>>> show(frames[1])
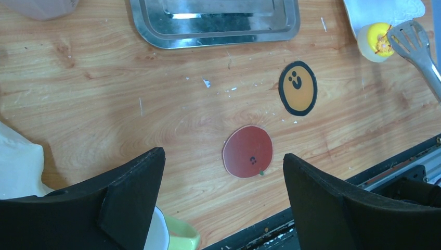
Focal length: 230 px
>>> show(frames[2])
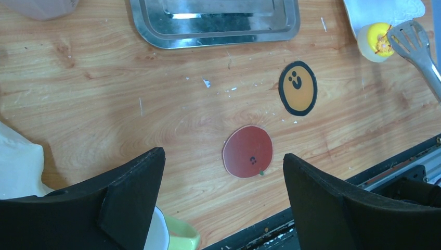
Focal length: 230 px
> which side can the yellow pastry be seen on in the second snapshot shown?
right
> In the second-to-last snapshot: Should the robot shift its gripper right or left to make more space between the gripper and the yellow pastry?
left
